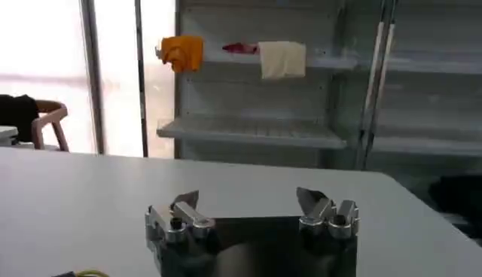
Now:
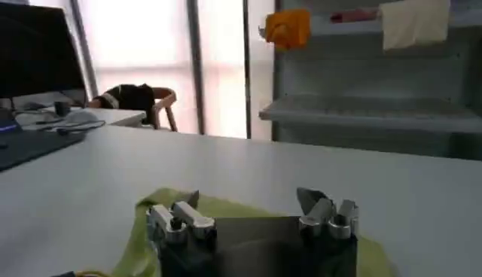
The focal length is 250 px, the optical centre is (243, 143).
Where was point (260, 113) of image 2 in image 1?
[158, 131]
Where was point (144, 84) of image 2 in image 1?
[25, 96]
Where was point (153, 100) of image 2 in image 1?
[37, 114]
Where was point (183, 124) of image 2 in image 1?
[78, 141]
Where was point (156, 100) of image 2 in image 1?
[40, 114]
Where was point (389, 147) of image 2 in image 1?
[277, 161]
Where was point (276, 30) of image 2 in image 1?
[171, 53]
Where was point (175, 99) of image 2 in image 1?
[65, 114]
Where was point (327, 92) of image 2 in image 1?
[224, 112]
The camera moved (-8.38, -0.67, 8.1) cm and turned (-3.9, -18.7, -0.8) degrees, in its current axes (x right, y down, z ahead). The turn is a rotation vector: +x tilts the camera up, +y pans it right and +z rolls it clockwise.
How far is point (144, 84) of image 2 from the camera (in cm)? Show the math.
Match in image 1: (25, 96)
Lens distortion: small
Without the rotation = (25, 96) rotated by (3.9, 18.7, 0.8) degrees = (139, 87)
Parallax in x = 139 - 144 = -5 px, too small to triangulate
Depth by eye ~ 196.5 cm
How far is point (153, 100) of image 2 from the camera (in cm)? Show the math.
Match in image 1: (37, 114)
Lens distortion: small
Without the rotation = (37, 114) rotated by (3.9, 18.7, 0.8) degrees = (147, 101)
Parallax in x = 147 - 153 = -6 px, too small to triangulate
Depth by eye ~ 195.9 cm
